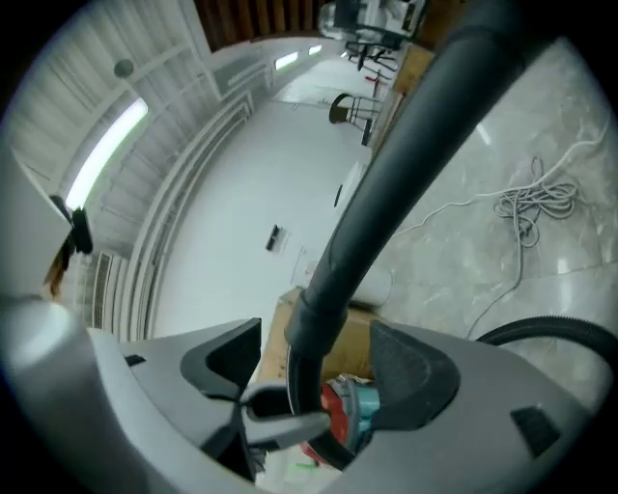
depth order pixel (251,302) vs pixel (241,159) - farther: pixel (241,159)
depth to pixel (229,145) (metres): 1.95
pixel (256,167) depth value (metres): 1.82
point-to-point distance pixel (251,302)–pixel (241,159) (metres): 2.00
